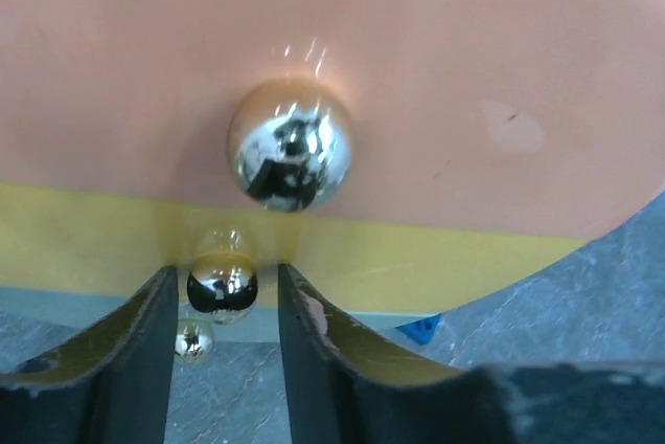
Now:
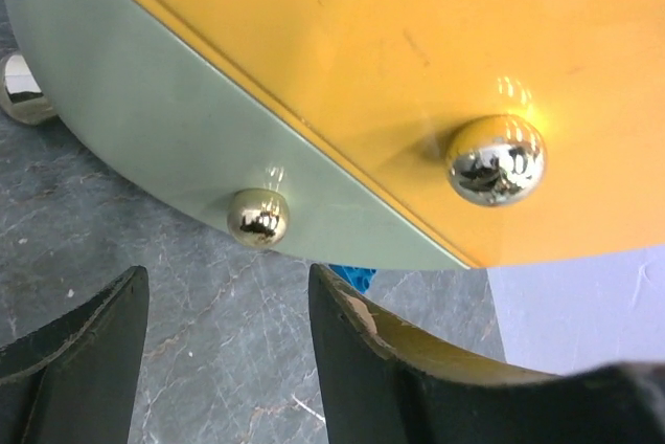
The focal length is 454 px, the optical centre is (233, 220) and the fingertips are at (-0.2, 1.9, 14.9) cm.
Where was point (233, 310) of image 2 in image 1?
[264, 393]
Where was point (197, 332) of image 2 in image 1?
[228, 422]
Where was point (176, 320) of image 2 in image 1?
[205, 417]
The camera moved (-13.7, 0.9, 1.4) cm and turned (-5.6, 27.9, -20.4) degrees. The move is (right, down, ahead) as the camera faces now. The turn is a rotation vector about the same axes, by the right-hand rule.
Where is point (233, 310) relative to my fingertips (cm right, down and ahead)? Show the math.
In image 1: (264, 393)
Lens distortion: small
With the camera's turn undone = (264, 393) rotated by (5.6, -27.9, 20.4) degrees = (-25, 320)
Disparity in x = -25 - 233 = -258 px
Pixels from centre = -25 - 233 = -258 px
Depth = (focal length * move right - pixels from centre * move ahead) / disparity = (454 * (-13.7) - (-258) * 1.4) / (-258) = (-6219.8 - (-361.2)) / (-258) = -5858.6 / (-258) = 22.7 cm
Right of the camera = (x - centre x) * depth / focal length = (233 - 233) * 22.7 / 454 = 0.0 cm
Down from the camera = (y - centre y) * depth / focal length = (310 - 220) * 22.7 / 454 = 4.5 cm
Offset = (right, down, depth) - fingertips = (0.0, 4.5, 22.7) - (-0.2, 1.9, 14.9) = (0.2, 2.6, 7.8) cm
Would closing now pinch that exact spot? no
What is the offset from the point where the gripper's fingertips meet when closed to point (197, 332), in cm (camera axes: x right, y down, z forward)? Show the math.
In image 1: (228, 422)
Lens distortion: small
With the camera's turn undone = (228, 422) rotated by (5.6, -27.9, 20.4) degrees = (-81, 342)
Disparity in x = -81 - 197 = -278 px
Pixels from centre = -81 - 233 = -314 px
Depth = (focal length * move right - pixels from centre * move ahead) / disparity = (454 * (-13.7) - (-314) * 1.4) / (-278) = (-6219.8 - (-439.6)) / (-278) = -5780.2 / (-278) = 20.8 cm
Right of the camera = (x - centre x) * depth / focal length = (197 - 233) * 20.8 / 454 = -1.6 cm
Down from the camera = (y - centre y) * depth / focal length = (332 - 220) * 20.8 / 454 = 5.1 cm
Offset = (right, down, depth) - fingertips = (-1.6, 5.1, 20.8) - (-0.2, 1.9, 14.9) = (-1.4, 3.2, 5.9) cm
Would closing now pinch that exact spot? no
